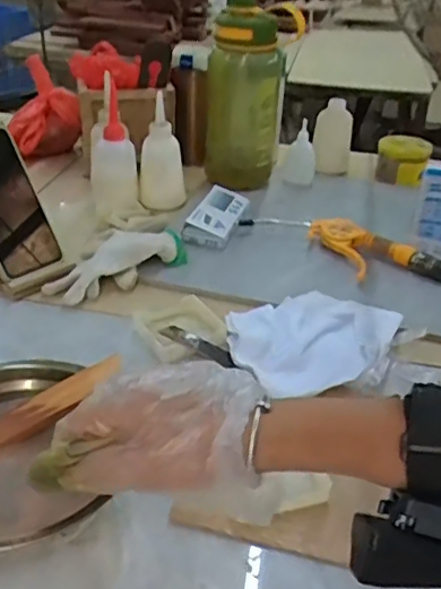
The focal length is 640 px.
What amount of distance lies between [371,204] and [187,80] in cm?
34.0

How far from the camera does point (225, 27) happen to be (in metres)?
0.896

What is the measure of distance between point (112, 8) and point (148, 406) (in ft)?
6.567

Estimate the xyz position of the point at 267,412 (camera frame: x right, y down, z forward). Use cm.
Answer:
(2.6, 6.5, 35.1)

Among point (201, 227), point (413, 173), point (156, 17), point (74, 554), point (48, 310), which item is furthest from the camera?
point (156, 17)

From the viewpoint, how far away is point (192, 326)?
26.85 inches

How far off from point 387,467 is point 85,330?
384 mm

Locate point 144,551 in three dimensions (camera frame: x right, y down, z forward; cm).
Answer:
(-5.3, 17.9, 44.0)

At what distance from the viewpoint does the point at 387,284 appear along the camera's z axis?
0.771m

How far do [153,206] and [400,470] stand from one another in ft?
2.219

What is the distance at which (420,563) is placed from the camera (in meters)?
0.312

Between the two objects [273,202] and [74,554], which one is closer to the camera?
[74,554]

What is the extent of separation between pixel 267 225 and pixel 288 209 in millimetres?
90

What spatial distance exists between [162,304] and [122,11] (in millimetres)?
1649

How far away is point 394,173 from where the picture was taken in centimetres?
108.3

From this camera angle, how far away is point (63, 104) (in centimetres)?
108.3

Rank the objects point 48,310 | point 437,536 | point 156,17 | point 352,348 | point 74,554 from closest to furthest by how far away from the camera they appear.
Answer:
point 437,536 < point 74,554 < point 352,348 < point 48,310 < point 156,17

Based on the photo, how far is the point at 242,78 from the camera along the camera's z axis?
92.5 centimetres

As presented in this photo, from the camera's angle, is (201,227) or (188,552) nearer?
(188,552)

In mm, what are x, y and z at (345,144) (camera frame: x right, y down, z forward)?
(219, -264, 1131)

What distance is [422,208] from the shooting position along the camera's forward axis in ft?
2.639

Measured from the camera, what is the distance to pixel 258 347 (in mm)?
618

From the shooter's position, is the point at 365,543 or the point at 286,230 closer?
the point at 365,543
